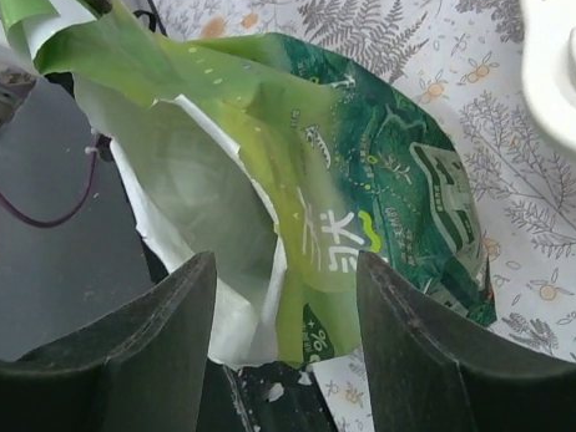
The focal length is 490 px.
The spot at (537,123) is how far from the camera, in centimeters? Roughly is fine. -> about 22 centimeters
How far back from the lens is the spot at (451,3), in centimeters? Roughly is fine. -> about 40 centimeters
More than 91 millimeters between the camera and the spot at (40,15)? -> yes
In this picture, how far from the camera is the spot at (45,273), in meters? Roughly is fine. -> about 0.61 meters
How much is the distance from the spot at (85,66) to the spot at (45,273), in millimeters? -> about 509 millimeters
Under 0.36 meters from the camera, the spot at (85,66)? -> yes
